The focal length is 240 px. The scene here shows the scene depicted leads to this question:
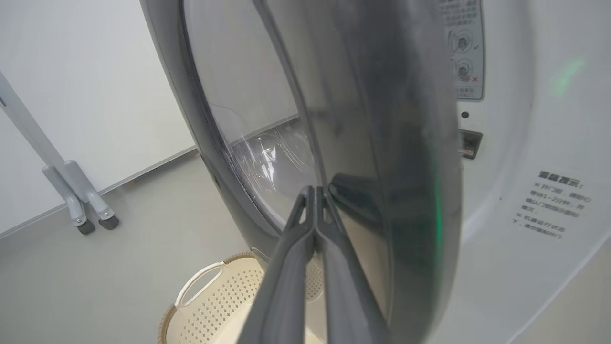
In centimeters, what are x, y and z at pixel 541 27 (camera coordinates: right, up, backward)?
(10.9, 6.5, -10.1)

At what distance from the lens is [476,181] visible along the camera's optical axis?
15.6 centimetres

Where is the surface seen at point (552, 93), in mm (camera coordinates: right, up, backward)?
(121, 38, -109)

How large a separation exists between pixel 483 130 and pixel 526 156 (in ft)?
0.086

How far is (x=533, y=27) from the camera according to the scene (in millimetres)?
103

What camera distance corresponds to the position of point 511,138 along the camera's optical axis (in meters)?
0.130

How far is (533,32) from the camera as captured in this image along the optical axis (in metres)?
0.104

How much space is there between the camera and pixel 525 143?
4.99 inches

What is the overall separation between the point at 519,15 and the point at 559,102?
4.7 centimetres

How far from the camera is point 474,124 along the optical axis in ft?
0.469

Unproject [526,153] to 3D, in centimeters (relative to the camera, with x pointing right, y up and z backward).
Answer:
(12.5, 1.0, -12.8)

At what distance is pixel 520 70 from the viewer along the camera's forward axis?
0.114 meters

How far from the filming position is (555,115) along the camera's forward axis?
11.2cm

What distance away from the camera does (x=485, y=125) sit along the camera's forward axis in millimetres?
139
